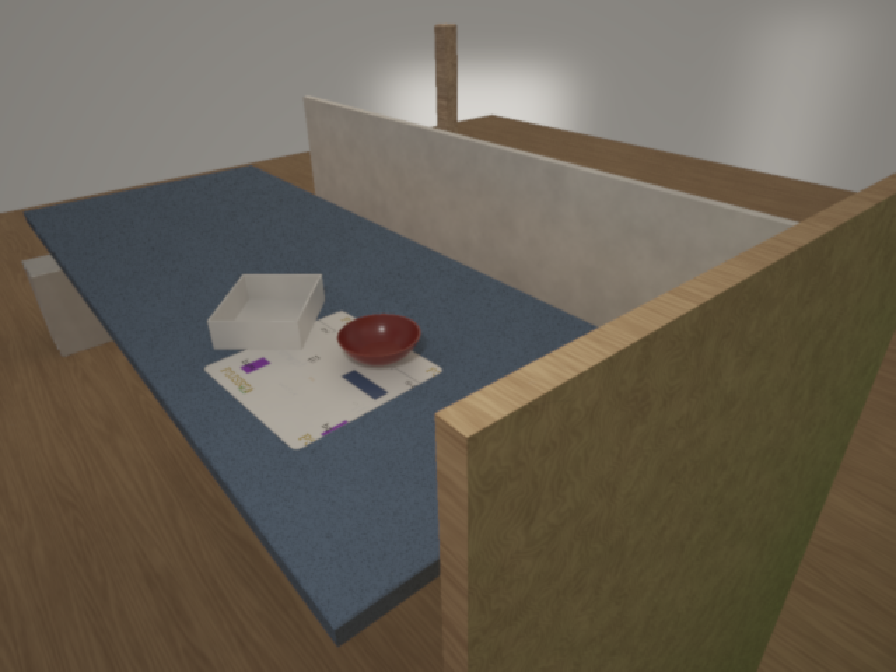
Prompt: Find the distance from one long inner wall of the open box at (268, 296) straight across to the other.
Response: 13 cm

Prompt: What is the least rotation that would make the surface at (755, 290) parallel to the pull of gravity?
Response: 0°

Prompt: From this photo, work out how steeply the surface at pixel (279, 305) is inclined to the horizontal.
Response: 1°

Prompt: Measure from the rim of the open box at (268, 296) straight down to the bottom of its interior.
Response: 5 cm

